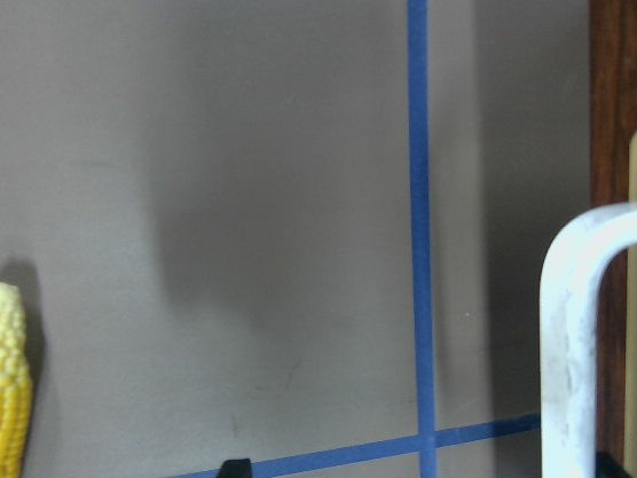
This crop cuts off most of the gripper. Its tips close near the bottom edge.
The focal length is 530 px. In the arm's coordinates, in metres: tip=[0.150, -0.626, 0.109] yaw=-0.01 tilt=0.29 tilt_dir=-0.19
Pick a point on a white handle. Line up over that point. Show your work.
White handle: pixel (581, 251)
Going straight down, the gripper lands at: (333, 356)
Error right in the image ~ 0.030 m
Error up in the image ~ 0.068 m
Image right, in the arm's axes = (cos(yaw), sin(yaw)) = (cos(-0.01), sin(-0.01)) = (1.000, -0.010)
Image up, in the arm's axes = (-sin(yaw), cos(yaw)) = (0.010, 1.000)
Move = error right * image right + error up * image up = 0.030 * (1.000, -0.010) + 0.068 * (0.010, 1.000) = (0.031, 0.068) m
Goal = tip + move = (0.150, -0.626) + (0.031, 0.068) = (0.181, -0.558) m
Length of the move = sqrt(0.031**2 + 0.068**2) = 0.075 m
Lined up already (within 0.02 m)? 0.075 >= 0.02, so no
